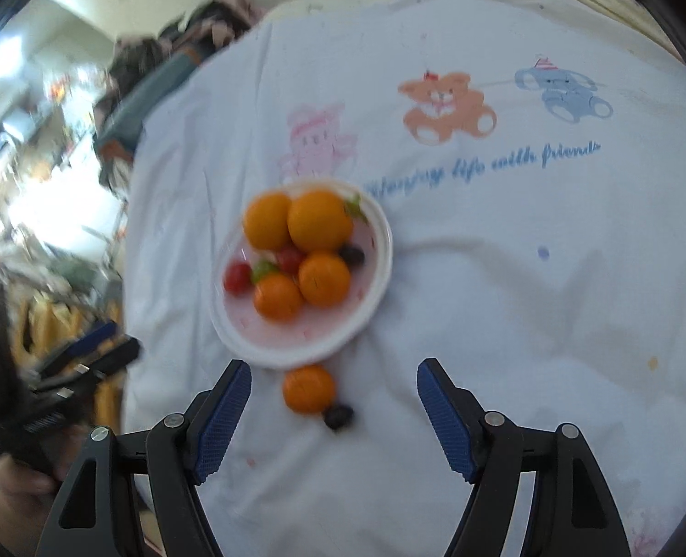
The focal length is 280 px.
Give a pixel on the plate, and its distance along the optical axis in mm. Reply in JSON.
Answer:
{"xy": [382, 270], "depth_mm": 226}

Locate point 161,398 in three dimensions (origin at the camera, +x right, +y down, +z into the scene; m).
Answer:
(-0.221, 0.145, 0.271)

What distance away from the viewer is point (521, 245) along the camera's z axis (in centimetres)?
18.8

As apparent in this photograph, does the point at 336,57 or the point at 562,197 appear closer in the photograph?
the point at 562,197

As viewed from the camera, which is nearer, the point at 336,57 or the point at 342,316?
the point at 342,316

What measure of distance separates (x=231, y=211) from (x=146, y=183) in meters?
0.240

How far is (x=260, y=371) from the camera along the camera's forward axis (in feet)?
0.828

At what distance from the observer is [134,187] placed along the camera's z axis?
402 millimetres

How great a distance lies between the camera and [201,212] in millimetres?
368

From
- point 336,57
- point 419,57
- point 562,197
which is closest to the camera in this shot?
point 562,197

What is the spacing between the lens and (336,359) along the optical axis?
227mm

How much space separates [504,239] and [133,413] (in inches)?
18.52

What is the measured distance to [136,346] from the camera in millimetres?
151

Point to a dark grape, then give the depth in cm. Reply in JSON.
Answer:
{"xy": [338, 416], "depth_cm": 19.9}

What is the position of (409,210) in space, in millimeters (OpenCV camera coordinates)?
(60, -61, 246)

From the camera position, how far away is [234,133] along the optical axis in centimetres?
40.4

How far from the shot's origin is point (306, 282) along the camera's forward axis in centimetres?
23.7

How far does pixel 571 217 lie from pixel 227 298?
0.338m

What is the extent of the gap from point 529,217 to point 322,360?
0.694ft
